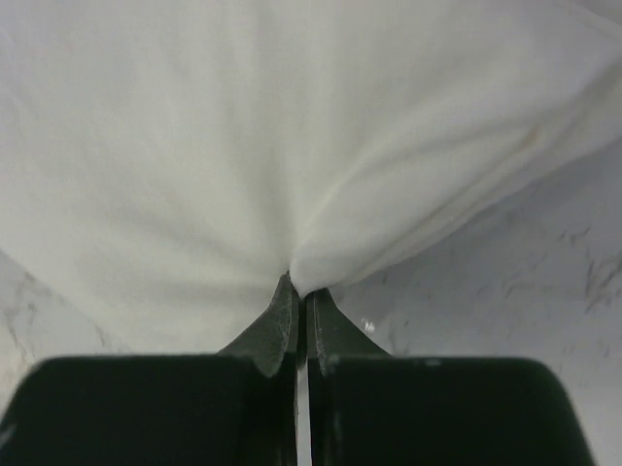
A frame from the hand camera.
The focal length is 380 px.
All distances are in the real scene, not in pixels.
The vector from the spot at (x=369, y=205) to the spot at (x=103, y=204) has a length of 129 mm.
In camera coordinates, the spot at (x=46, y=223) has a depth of 192 mm.
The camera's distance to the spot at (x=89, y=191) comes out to 181 mm.
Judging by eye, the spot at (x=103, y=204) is 179 mm from the camera.
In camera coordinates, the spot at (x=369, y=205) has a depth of 128 mm.
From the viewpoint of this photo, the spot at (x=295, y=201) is 145 mm away.
